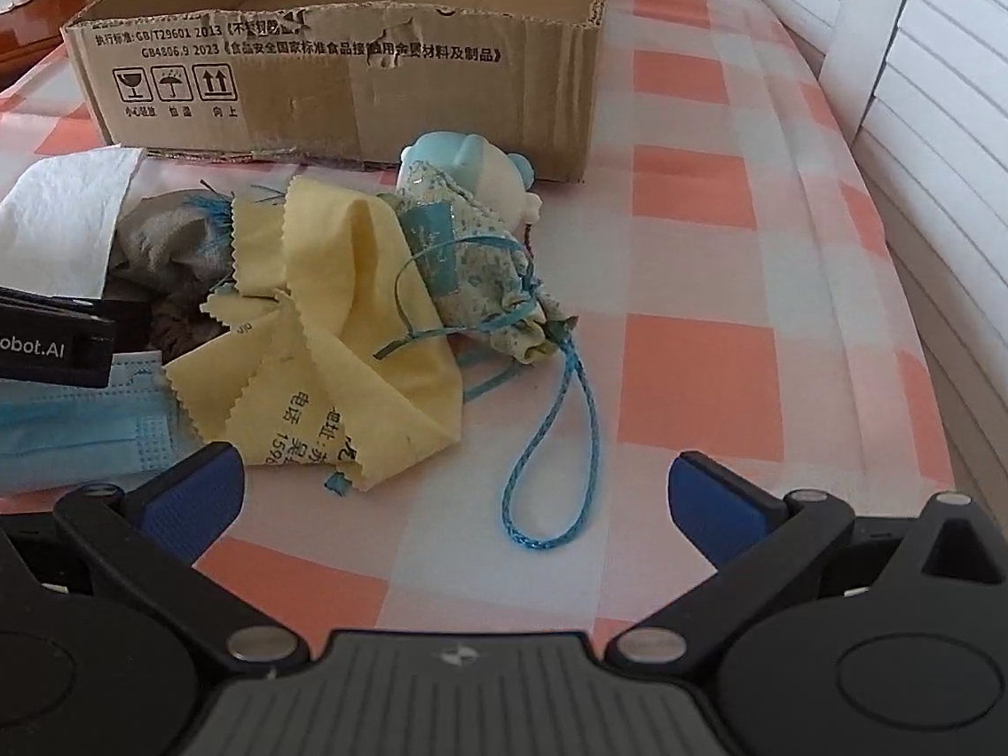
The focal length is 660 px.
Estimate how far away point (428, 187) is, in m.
0.217
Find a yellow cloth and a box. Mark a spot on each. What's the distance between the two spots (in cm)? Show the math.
Yellow cloth: pixel (295, 381), depth ≈ 20.0 cm
Box: pixel (350, 29), depth ≈ 24.4 cm
Difference in the image plane ≈ 13.2 cm
Depth difference = 24.4 - 20.0 = 4.4 cm
Straight-line distance = √(difference in the image plane² + depth difference²) = √(13.2² + 4.4²) = 13.9 cm
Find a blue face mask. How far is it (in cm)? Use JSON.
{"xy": [4, 437], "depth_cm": 16.6}
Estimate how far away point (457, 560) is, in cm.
17.4
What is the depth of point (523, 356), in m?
0.207
